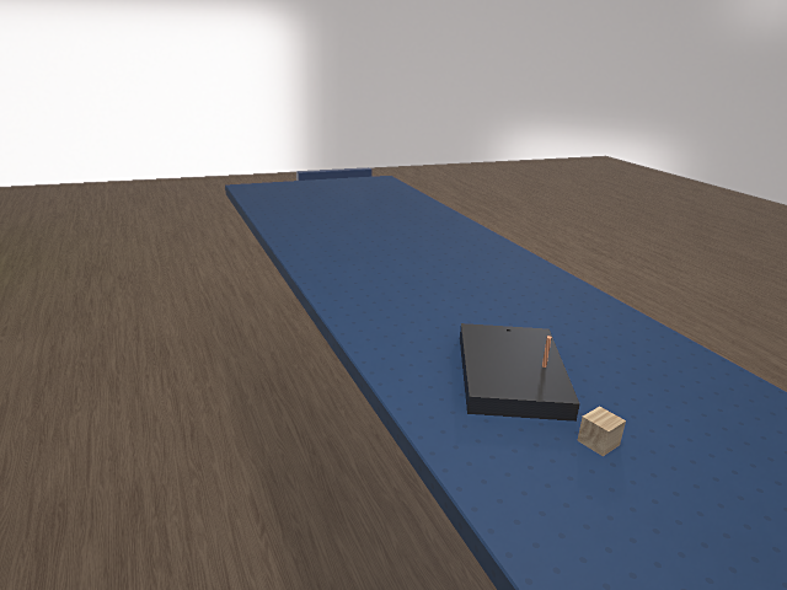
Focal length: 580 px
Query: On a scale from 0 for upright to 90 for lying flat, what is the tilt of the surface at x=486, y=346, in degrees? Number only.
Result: 90
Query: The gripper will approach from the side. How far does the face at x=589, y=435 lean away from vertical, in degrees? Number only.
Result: 0
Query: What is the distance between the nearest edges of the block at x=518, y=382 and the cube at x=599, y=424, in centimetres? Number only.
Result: 2.3
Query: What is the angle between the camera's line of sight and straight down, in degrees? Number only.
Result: 66
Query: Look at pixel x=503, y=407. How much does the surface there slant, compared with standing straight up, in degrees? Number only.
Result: 0
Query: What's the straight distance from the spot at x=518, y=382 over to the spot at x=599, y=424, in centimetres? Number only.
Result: 11.7
